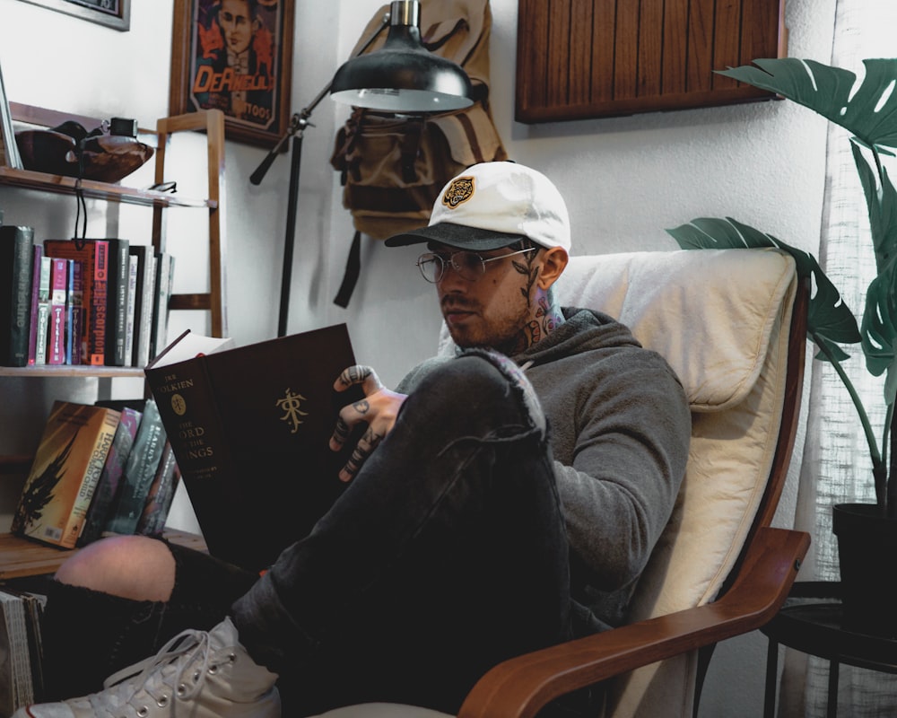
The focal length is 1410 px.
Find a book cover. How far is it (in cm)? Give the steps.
Location: (255, 435)
Opposite edges: (255, 344), (255, 570)
Size in the image = 570 - 344 = 226 px
True size ≈ 26.0 cm
Depth = focal length × true size / size in the image = 1410 × 26.0 / 226 = 162.2 cm
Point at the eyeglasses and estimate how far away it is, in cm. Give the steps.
Location: (457, 264)
Opposite edges: (418, 268), (535, 249)
Size in the image = √((535 - 418)² + (268 - 249)²) = 119 px
True size ≈ 15.0 cm
Depth = focal length × true size / size in the image = 1410 × 15.0 / 119 = 177.7 cm
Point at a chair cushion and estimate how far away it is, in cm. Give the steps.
Location: (687, 311)
Opposite edges: (442, 328), (770, 328)
Size in the image = 770 - 442 = 328 px
True size ≈ 42.6 cm
Depth = focal length × true size / size in the image = 1410 × 42.6 / 328 = 183.1 cm
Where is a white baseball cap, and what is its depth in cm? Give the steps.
Location: (495, 211)
Opposite edges: (386, 241), (565, 204)
Size in the image = √((565 - 386)² + (241 - 204)²) = 183 px
True size ≈ 23.2 cm
Depth = focal length × true size / size in the image = 1410 × 23.2 / 183 = 178.8 cm
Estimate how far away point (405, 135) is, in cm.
248.9
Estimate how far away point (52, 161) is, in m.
2.152
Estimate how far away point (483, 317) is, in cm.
181.2
